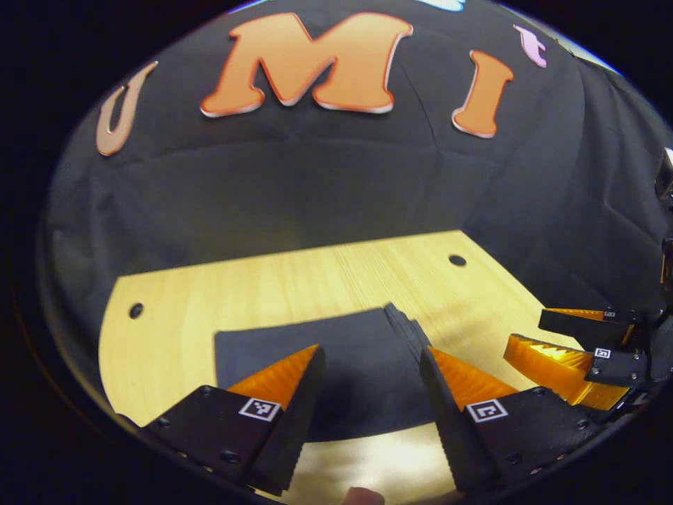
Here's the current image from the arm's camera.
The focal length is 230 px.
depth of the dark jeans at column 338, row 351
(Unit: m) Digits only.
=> 0.334
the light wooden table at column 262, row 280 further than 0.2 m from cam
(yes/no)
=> yes
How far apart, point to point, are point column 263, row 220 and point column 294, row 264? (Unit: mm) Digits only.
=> 140
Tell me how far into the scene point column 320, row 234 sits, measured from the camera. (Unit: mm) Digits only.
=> 544
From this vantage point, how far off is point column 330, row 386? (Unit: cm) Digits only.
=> 28.1
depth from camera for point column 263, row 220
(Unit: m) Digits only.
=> 0.501
